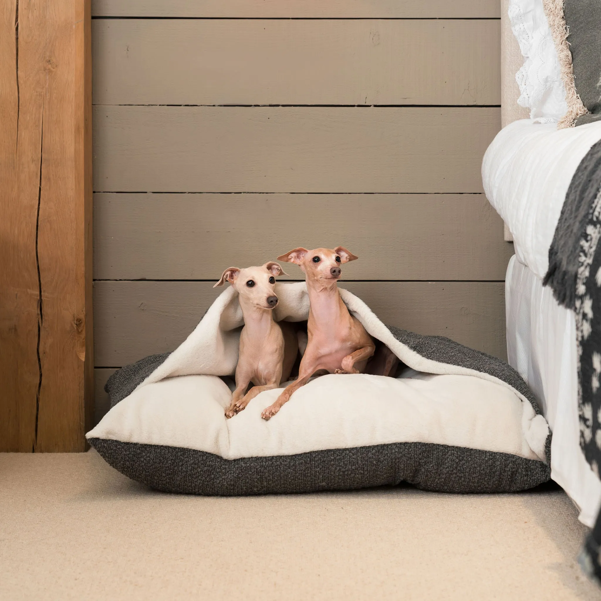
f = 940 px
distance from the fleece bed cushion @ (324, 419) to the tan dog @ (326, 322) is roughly 33cm
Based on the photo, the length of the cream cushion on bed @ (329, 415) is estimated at 89cm.
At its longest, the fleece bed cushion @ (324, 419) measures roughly 87cm.
